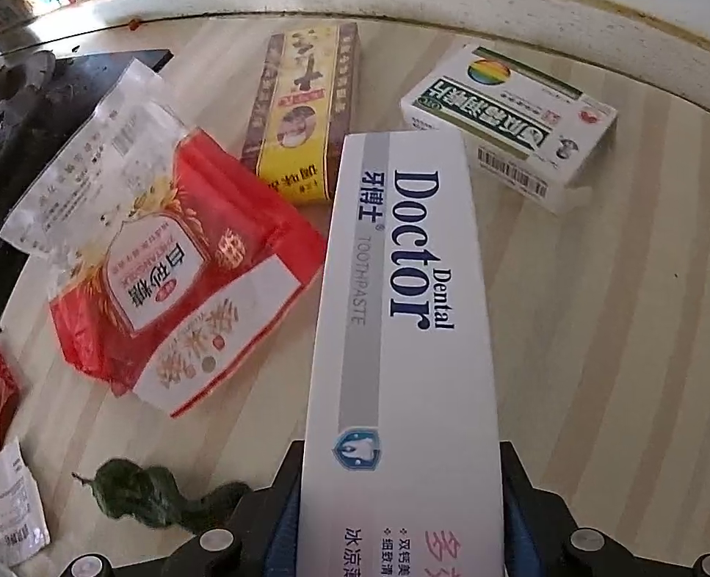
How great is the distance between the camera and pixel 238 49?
314 mm

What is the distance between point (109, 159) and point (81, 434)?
0.583ft

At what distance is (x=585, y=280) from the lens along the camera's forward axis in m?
0.18

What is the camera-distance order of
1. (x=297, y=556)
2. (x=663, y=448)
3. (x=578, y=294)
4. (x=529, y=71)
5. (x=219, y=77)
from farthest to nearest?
(x=219, y=77), (x=529, y=71), (x=578, y=294), (x=663, y=448), (x=297, y=556)

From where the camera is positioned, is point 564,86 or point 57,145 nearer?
point 564,86

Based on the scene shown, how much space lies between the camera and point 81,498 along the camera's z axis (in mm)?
194

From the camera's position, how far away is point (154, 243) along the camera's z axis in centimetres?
23.4

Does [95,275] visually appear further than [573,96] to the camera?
Yes

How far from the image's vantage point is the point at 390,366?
10.7 cm

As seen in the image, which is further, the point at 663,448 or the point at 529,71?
the point at 529,71

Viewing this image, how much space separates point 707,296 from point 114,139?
36.5cm

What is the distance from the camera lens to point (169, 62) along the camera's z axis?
33.4 cm

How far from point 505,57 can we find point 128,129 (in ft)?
0.79

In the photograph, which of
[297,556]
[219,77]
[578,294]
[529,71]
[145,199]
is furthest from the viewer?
[219,77]

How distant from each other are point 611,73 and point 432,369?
246 millimetres

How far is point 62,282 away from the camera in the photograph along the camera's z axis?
0.24m

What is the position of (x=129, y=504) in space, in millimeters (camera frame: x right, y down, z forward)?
(-108, 96, 173)

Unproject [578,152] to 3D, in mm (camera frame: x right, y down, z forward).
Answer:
(104, -67, 189)

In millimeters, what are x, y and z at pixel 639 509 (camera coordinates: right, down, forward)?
(115, 88, 141)

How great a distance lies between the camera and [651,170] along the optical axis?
0.649 ft

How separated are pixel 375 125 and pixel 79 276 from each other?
19.6 cm

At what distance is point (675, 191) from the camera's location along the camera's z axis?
0.625 feet

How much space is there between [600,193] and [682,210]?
0.05m
